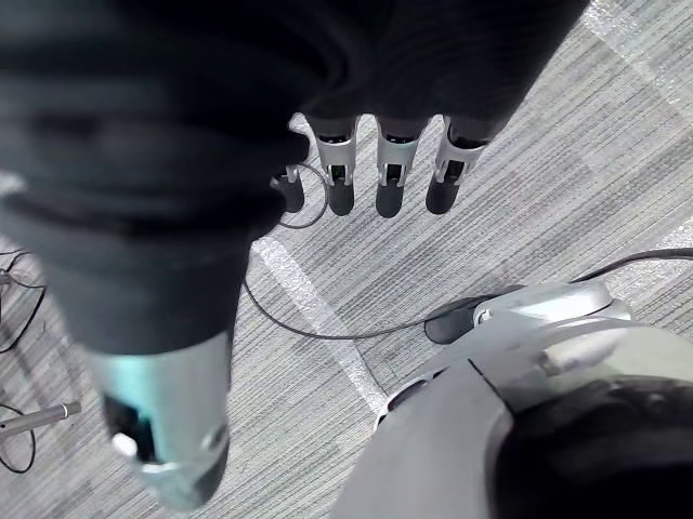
larger camera distance point (586, 135) or point (637, 350):
point (586, 135)
larger camera distance point (562, 300) or point (60, 424):
point (60, 424)
larger camera distance point (606, 160) or point (145, 268):
point (606, 160)
point (504, 493) camera range (mm):
77
true distance point (504, 493) to point (586, 135) (mm):
652
spatial distance point (562, 300) to point (637, 350) (mm):
177
point (60, 424) ↔ point (145, 268) distance (mm):
1163
